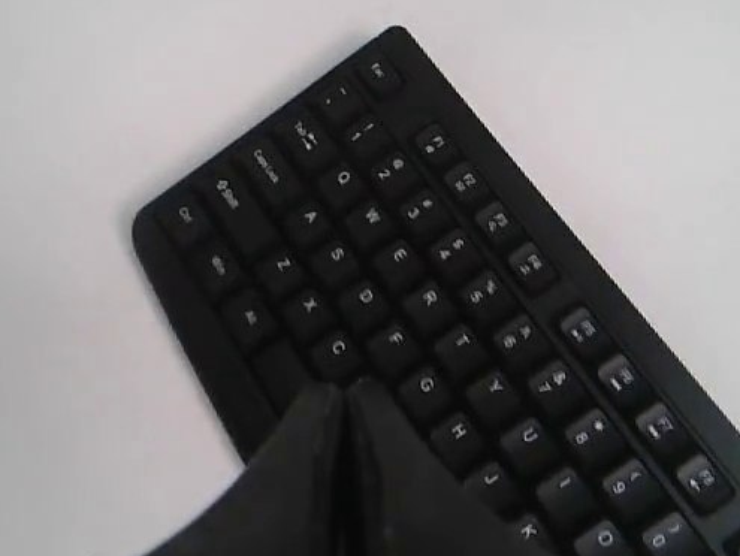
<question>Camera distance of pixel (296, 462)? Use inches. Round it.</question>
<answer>Estimated at 3 in.</answer>
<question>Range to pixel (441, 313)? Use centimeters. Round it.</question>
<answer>Maybe 26 cm.</answer>
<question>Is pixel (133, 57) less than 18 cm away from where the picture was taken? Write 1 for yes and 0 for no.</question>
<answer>0</answer>
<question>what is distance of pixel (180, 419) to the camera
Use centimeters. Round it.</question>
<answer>It's about 29 cm away.</answer>
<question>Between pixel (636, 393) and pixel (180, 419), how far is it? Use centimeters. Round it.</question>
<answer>17 cm or so.</answer>
